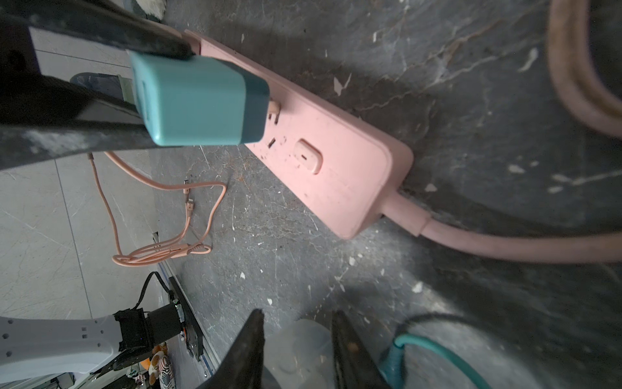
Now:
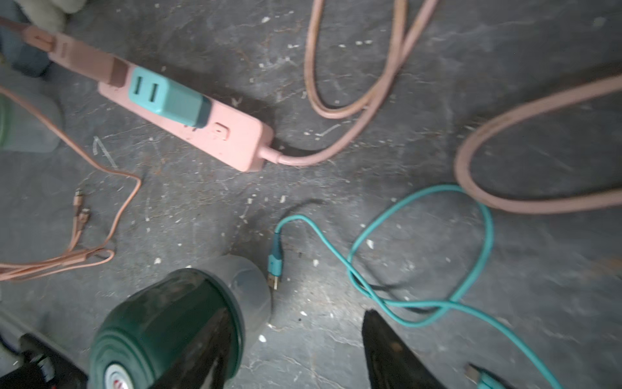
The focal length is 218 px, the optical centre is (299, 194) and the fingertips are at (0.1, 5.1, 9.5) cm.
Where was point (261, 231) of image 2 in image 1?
[368, 316]
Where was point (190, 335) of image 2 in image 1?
out of view
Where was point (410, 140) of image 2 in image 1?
out of view
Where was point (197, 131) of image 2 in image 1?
[273, 147]
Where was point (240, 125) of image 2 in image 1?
[342, 152]
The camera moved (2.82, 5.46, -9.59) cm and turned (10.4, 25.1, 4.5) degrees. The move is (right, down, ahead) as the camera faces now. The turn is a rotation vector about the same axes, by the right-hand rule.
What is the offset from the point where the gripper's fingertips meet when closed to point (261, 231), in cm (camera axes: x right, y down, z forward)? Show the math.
In image 1: (368, 316)
Lens distortion: small
Corrected for the turn = (368, 316) rotated by (-10.4, -25.1, -4.5) degrees = (284, 364)
Disparity in y = 364 − 231 = 133 px
Pixels from centre = 364 − 194 = 170 px
Depth = (focal length × move down − pixels from centre × move ahead) / disparity = (218 × 5.46 − 170 × (-9.59)) / 133 = (1190.28 − (-1630.3)) / 133 = 2820.58 / 133 = 21.2 cm
Right of the camera ≈ -3.7 cm
Down from the camera ≈ 3.3 cm
Offset = (right, down, depth) − fingertips = (-3.7, 3.3, 21.2) − (0.1, 5.1, 9.5) = (-3.8, -1.8, 11.7) cm
Between the fingers? no
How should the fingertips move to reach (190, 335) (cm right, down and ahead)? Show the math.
In image 1: out of view, so can't triangulate
Depth by eye ≈ 13.6 cm
Right of the camera ≈ -6.8 cm
Down from the camera ≈ 8.2 cm
Offset = (right, down, depth) − fingertips = (-6.8, 8.2, 13.6) − (0.1, 5.1, 9.5) = (-6.9, 3.1, 4.1) cm
Between the fingers? no
